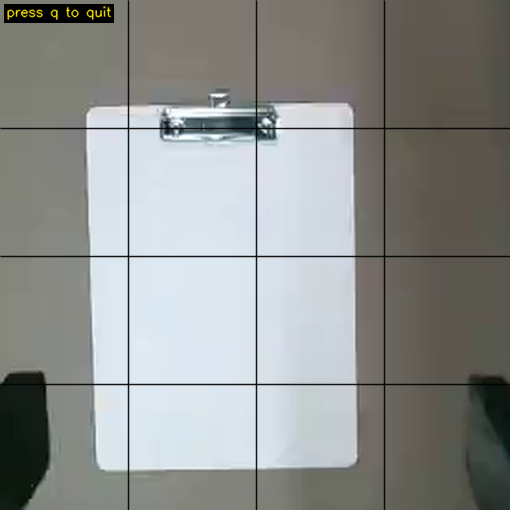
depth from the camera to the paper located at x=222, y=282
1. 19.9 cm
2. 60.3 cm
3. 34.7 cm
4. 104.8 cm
2
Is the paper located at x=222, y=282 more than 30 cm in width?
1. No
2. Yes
1
